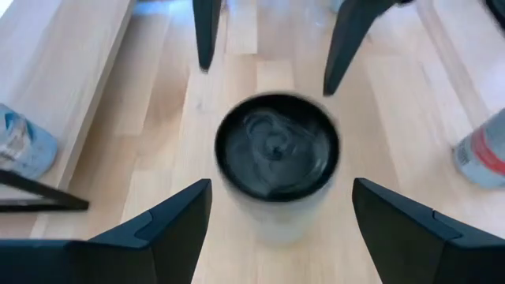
**Shifting the can at (28, 147) which way, right or left in the camera view, would widen the horizontal gap between it and the canned beverage at (479, 151)?
A. left B. right**
A

**Horizontally in the camera view, the space between the can at (28, 147) and the canned beverage at (479, 151) lies on which side of the can at (28, 147), left or right?
A. left B. right**
B

